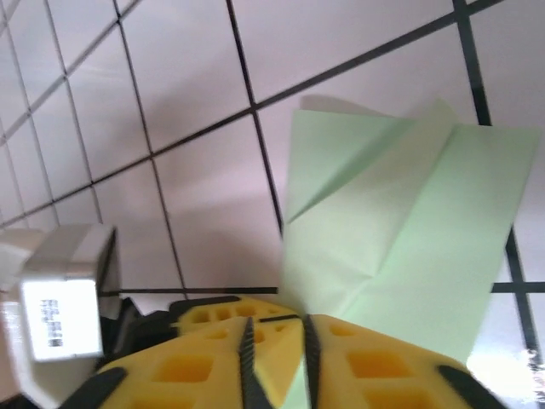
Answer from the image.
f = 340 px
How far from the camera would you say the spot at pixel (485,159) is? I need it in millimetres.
about 121 millimetres

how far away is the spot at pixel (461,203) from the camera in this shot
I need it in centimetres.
about 12.8 centimetres

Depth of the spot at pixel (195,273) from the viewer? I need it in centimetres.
about 23.3 centimetres

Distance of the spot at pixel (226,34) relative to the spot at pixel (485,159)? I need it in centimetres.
about 14.2 centimetres

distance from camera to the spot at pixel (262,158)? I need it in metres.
about 0.181 metres

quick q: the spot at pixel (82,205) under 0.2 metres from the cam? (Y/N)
N

